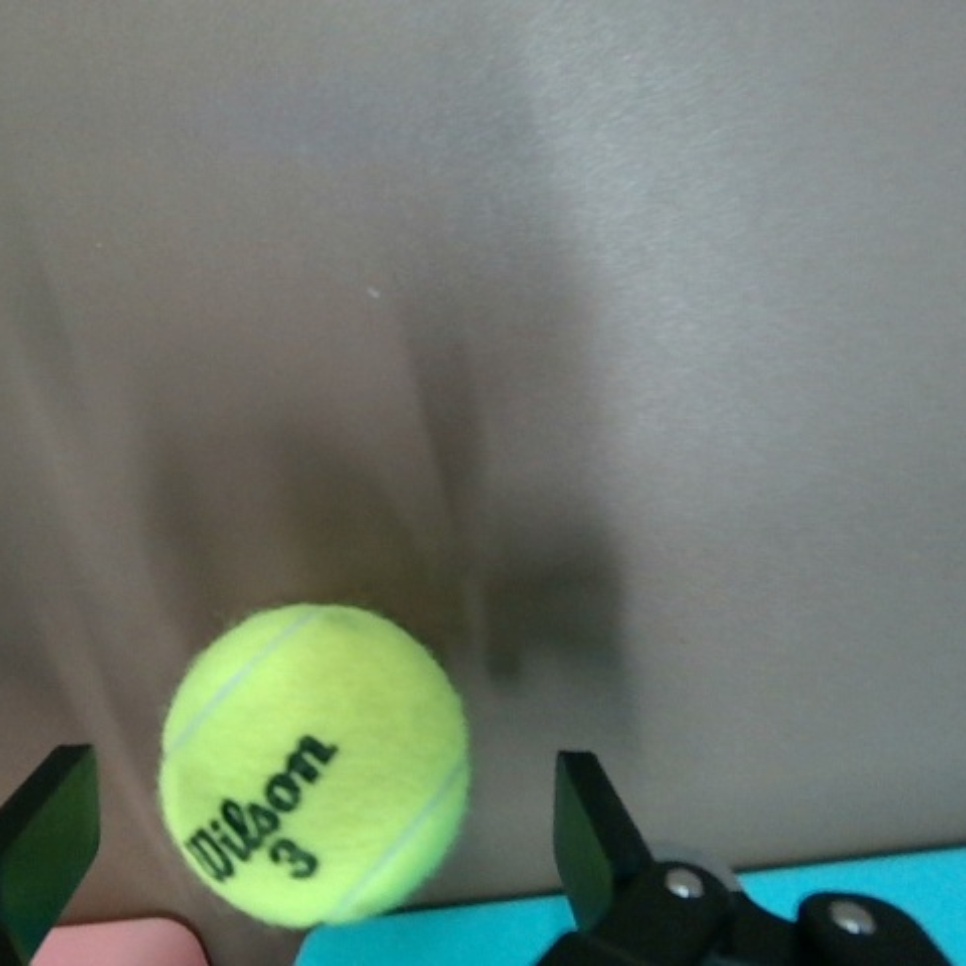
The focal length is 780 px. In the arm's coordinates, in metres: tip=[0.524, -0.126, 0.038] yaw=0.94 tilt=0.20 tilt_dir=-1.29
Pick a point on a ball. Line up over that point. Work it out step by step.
Ball: pixel (316, 761)
Where the gripper would land: (334, 769)
Error right in the image ≈ 0.001 m
Error up in the image ≈ 0.017 m
Image right, in the arm's axes = (cos(yaw), sin(yaw)) = (cos(0.94), sin(0.94)) = (0.590, 0.808)
Image up, in the arm's axes = (-sin(yaw), cos(yaw)) = (-0.808, 0.590)
Move = error right × image right + error up × image up = 0.001 × (0.590, 0.808) + 0.017 × (-0.808, 0.590) = (-0.013, 0.011) m
Goal = tip + move = (0.524, -0.126) + (-0.013, 0.011) = (0.511, -0.115) m
Length of the move = √((-0.013)² + 0.011²) = 0.017 m
Already lined up (within 0.02 m)? 0.017 < 0.02, so yes
